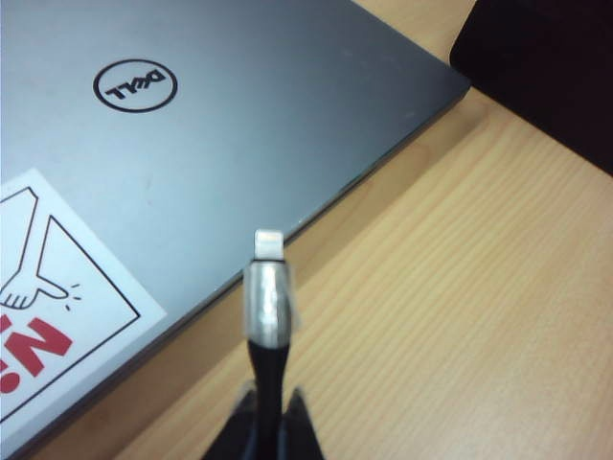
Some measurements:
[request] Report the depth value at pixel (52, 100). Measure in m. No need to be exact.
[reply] roughly 0.21 m
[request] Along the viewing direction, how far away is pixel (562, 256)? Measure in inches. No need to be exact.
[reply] roughly 9 in
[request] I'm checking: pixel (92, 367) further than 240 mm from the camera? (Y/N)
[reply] N
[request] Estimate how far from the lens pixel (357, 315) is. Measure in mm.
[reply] roughly 197 mm
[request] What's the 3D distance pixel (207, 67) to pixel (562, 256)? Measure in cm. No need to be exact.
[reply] roughly 22 cm
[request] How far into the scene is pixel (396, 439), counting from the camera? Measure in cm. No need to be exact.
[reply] roughly 17 cm
